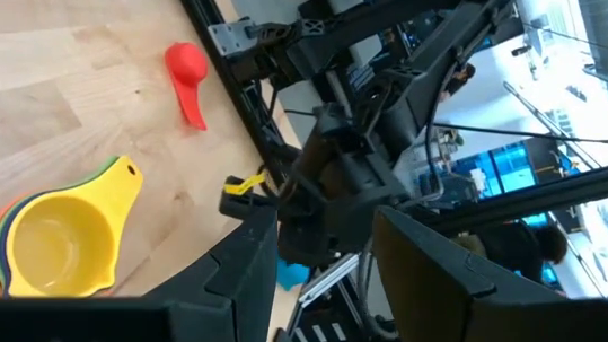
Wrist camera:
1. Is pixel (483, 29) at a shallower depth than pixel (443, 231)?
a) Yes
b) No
a) Yes
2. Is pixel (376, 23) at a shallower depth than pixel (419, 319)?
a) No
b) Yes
a) No
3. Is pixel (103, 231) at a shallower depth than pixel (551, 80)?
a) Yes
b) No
a) Yes
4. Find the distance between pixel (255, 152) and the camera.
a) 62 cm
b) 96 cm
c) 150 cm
a) 62 cm
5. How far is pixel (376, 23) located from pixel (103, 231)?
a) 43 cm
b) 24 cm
a) 43 cm
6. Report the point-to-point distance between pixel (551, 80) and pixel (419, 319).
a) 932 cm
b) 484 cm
b) 484 cm
